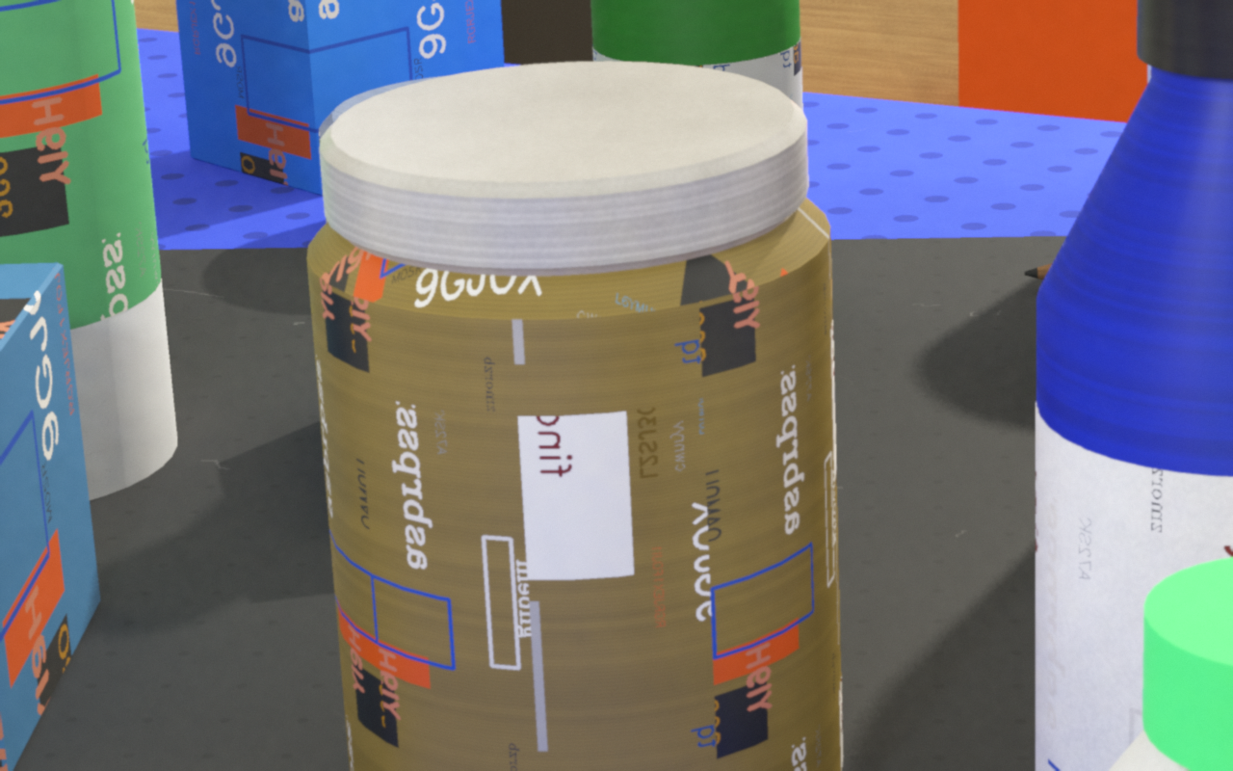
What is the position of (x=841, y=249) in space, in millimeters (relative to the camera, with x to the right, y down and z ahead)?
(61, -37, 830)

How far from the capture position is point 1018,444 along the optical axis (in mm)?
686

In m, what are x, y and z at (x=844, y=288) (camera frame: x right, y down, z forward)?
(0.059, -0.025, 0.797)

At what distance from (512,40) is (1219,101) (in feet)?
6.386

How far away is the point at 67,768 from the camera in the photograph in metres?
0.555

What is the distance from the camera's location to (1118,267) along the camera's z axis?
1.359 feet

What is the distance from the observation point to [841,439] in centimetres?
69.4

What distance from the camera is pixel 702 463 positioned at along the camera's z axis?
0.474 meters

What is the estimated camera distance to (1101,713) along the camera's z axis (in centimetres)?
43.1

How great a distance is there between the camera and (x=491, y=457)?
1.544ft

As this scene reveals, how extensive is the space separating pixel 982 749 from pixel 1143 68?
315.8 cm

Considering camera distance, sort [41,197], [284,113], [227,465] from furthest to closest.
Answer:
[284,113]
[227,465]
[41,197]

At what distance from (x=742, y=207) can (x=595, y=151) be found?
0.080 feet

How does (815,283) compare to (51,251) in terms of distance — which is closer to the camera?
(815,283)

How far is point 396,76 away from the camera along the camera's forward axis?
91.4 centimetres

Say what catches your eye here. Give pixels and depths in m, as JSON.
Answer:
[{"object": "jar", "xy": [580, 424], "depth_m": 0.467}]

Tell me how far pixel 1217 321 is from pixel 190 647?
26.3 centimetres

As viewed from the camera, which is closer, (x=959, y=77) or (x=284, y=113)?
(x=284, y=113)
